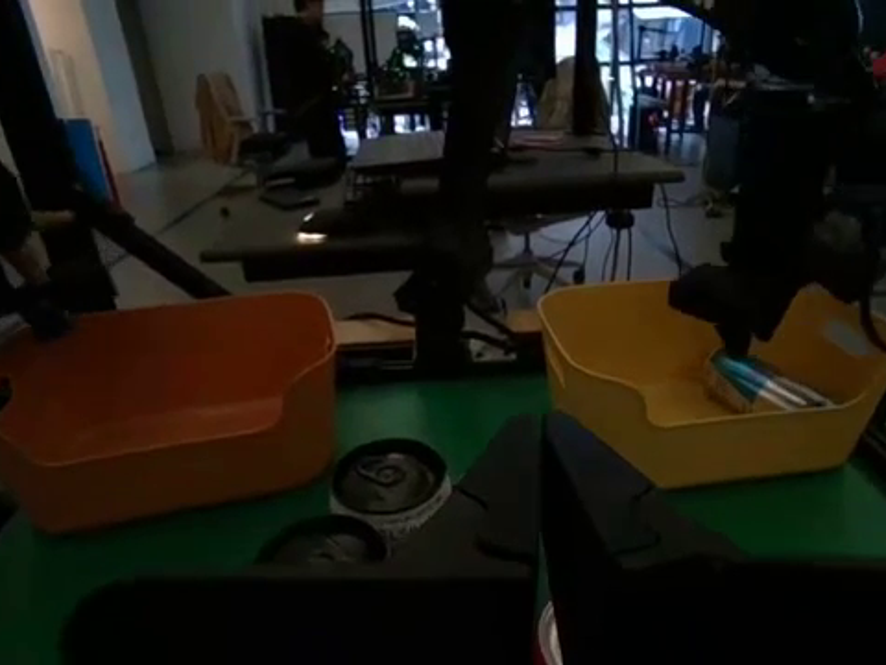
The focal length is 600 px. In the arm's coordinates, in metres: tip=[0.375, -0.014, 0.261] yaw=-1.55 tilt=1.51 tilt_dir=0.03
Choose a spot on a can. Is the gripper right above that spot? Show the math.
Can: at (392, 483)
Where the gripper would land: below the image
Offset right in the image ≈ -0.049 m
Offset up in the image ≈ 0.135 m
Image right, in the arm's axes = (cos(yaw), sin(yaw)) = (cos(-1.55), sin(-1.55)) = (0.021, -1.000)
Image up, in the arm's axes = (-sin(yaw), cos(yaw)) = (1.000, 0.021)
Move = offset right × image right + offset up × image up = -0.049 × (0.021, -1.000) + 0.135 × (1.000, 0.021) = (0.134, 0.052) m
Goal = tip + move = (0.375, -0.014) + (0.134, 0.052) = (0.509, 0.038) m
Length of the move = √(0.134² + 0.052²) = 0.144 m
Lined up (within 0.02 m)? 0.144 ≥ 0.02, so no
